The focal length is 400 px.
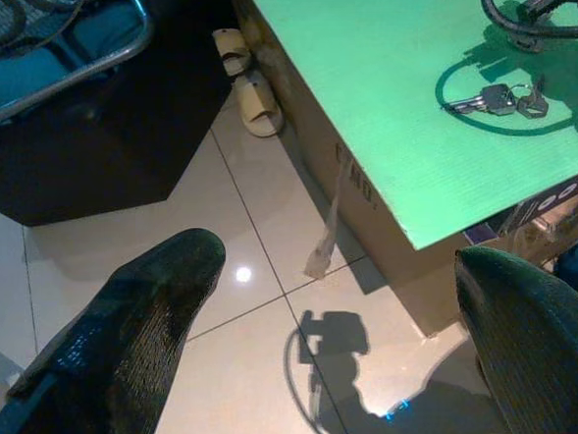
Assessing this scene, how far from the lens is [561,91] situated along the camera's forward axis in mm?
291

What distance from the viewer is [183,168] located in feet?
3.193

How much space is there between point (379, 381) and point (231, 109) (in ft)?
2.444

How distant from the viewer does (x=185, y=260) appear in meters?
0.086

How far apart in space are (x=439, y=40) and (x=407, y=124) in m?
0.092

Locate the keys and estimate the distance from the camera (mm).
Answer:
(499, 97), 289 mm

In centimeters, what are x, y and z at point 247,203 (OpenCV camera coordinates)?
(-9.5, -2.8, 92.8)

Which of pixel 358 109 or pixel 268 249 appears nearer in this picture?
pixel 358 109

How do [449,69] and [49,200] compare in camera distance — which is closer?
[449,69]

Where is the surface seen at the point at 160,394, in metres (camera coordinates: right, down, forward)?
(-0.025, 0.034, 0.075)

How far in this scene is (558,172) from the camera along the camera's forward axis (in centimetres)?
26.4

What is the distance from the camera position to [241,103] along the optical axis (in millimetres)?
993

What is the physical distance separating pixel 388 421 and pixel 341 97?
24.45 inches

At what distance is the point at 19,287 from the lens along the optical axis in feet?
2.979

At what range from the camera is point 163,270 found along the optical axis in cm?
7.8

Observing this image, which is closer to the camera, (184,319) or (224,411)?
(184,319)

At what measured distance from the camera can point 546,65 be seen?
302 mm

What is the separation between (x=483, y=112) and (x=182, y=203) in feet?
2.525
